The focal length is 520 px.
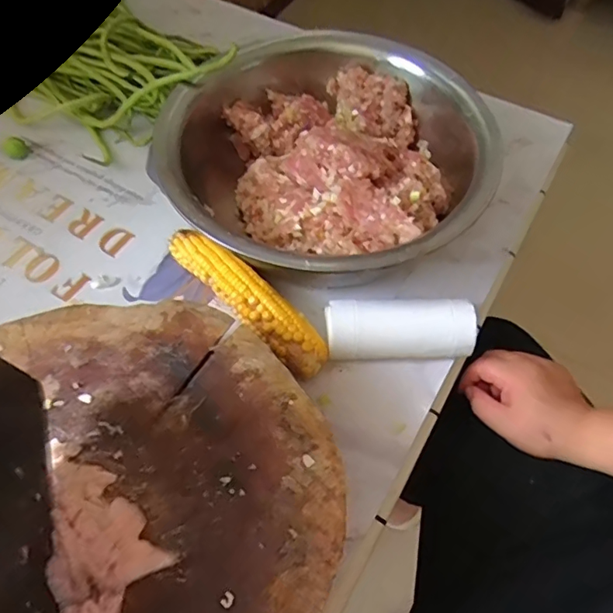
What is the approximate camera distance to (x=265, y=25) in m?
0.757

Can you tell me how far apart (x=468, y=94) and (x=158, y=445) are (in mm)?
435

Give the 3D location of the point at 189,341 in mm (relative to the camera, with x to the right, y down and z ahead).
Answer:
(-83, 25, 368)

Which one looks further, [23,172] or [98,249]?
[23,172]

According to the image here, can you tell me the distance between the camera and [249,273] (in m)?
0.459

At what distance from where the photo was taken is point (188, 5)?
73.5cm

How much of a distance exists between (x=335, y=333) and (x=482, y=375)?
5.77 inches

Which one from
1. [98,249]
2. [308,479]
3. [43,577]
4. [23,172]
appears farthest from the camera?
[23,172]

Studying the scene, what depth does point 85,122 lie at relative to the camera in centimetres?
60.4

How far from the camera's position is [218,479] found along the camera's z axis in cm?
31.8

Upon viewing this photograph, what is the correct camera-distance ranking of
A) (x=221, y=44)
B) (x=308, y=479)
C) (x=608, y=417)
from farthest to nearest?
(x=221, y=44), (x=608, y=417), (x=308, y=479)

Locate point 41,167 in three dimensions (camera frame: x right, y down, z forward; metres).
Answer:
(-0.297, -0.155, 0.581)

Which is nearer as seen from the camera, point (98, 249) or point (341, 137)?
point (341, 137)

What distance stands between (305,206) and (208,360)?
172 millimetres

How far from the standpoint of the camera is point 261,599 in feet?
0.933

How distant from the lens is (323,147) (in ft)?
1.466

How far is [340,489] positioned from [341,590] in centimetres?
11.3

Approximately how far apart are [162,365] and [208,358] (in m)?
0.031

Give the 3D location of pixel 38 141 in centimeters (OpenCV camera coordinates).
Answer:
(-31.1, -19.1, 60.2)

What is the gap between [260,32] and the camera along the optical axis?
75.8 cm

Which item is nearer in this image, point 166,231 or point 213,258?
point 213,258

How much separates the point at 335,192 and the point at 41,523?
1.044 ft

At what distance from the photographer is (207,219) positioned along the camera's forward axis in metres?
0.417
